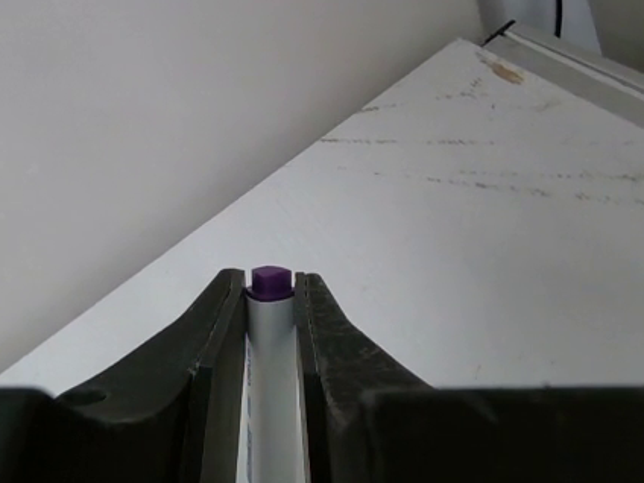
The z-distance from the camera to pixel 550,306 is 0.29m.
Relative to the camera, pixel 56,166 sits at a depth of 0.36m.
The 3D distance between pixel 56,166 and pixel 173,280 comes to 0.10m.
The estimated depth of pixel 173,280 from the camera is 0.39m.
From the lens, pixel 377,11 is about 0.41m away.
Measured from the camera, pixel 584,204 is 0.32m away.
